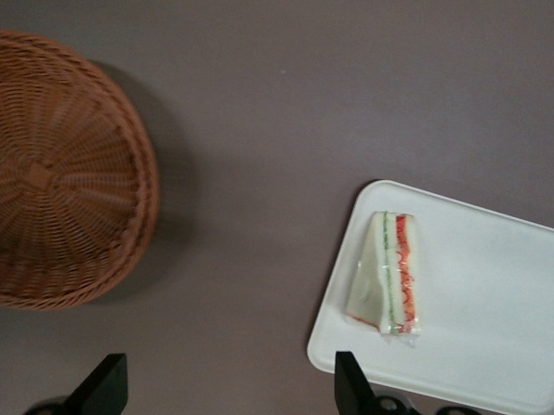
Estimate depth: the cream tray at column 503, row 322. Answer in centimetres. 46.7 cm
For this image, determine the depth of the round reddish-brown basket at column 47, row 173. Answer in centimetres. 41.6 cm
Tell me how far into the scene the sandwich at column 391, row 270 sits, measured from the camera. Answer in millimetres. 395 mm
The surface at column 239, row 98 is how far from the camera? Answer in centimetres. 41.5 cm
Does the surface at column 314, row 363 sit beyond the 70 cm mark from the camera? no
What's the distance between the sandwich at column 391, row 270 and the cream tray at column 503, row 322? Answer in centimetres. 20.5 cm
